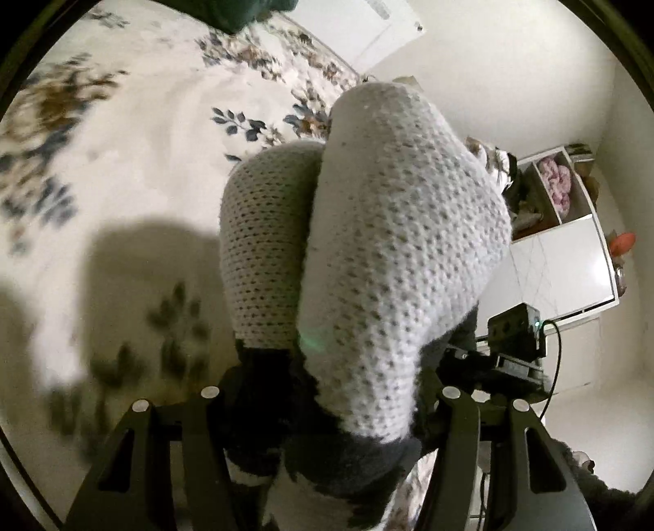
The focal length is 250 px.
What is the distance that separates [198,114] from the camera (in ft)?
0.75

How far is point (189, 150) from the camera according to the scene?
0.22m

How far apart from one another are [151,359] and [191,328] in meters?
0.04

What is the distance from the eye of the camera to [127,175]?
0.16 m

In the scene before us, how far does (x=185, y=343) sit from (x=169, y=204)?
0.12 metres

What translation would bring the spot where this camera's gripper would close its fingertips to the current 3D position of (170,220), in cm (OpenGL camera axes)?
(-14.1, 8.4, -5.6)

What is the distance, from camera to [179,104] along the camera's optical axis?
0.21m

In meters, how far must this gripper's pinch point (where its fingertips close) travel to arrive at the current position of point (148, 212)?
0.18

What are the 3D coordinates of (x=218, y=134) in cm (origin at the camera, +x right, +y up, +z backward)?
(-13.6, 17.2, -24.7)

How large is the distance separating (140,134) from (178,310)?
18.3 cm

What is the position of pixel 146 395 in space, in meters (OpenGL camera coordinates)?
(-0.130, -0.084, -0.129)

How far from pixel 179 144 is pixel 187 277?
0.490 ft

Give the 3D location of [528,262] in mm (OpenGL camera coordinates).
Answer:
(1702, 120, -1684)

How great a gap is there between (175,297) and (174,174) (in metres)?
0.12

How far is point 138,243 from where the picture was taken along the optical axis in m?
0.16

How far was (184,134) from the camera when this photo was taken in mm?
213

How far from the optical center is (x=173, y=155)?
199mm

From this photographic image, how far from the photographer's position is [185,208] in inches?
7.92

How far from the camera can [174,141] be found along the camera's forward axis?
202mm

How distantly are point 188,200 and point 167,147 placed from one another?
69 millimetres
